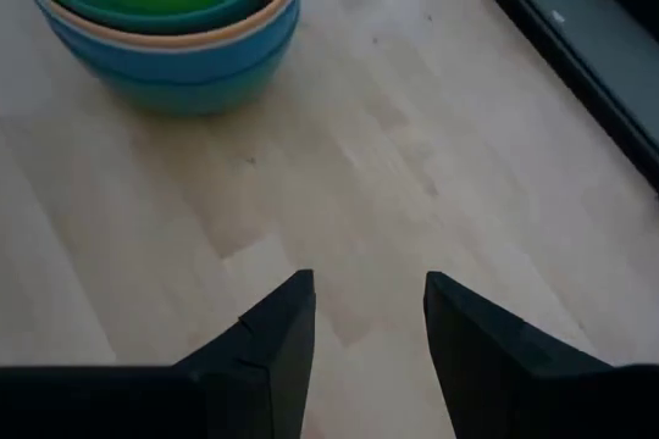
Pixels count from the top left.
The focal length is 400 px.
Is the straight-line distance from the robot's fingertips to the round cyan bowl at pixel (182, 66) more than 10 centimetres? (Y/N)
Y
Can you tell me whether the gripper should move up or down in the image to get closer to the teal bowl at pixel (200, 20)?
Up
Would translating the gripper in the image's +x direction increase its horizontal distance from the teal bowl at pixel (200, 20)? (Y/N)
Y
